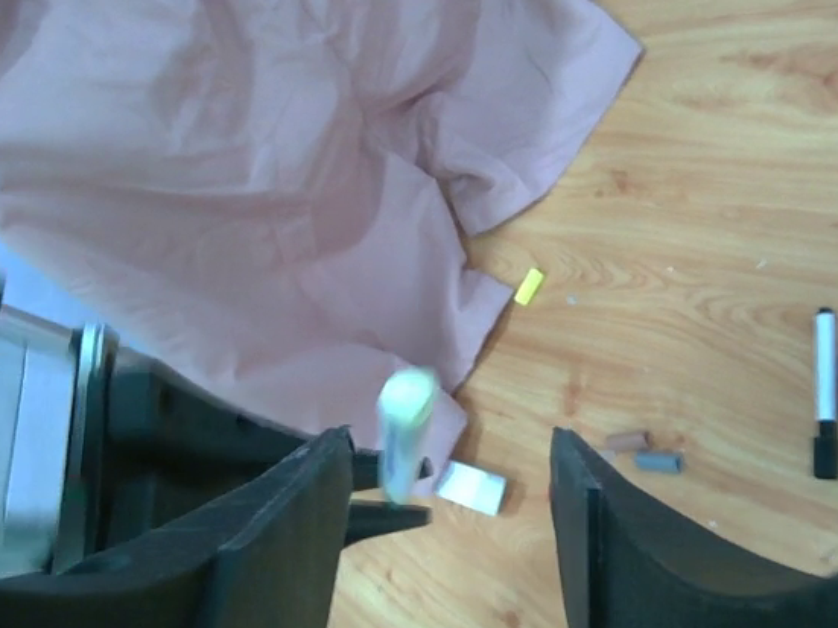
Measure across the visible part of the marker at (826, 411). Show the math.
Actual span: about 10.2 cm
Opposite edges: (826, 307), (826, 478)
Span in the image = 478 - 307 = 171 px
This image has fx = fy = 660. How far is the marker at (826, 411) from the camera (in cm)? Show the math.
Depth = focal length * actual span / span in the image = 660 * 10.2 / 171 = 39.4 cm
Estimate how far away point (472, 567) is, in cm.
50.4
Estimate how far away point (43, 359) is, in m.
0.130
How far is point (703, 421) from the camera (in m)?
0.428
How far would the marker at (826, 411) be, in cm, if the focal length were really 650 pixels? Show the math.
Depth = focal length * actual span / span in the image = 650 * 10.2 / 171 = 38.8 cm
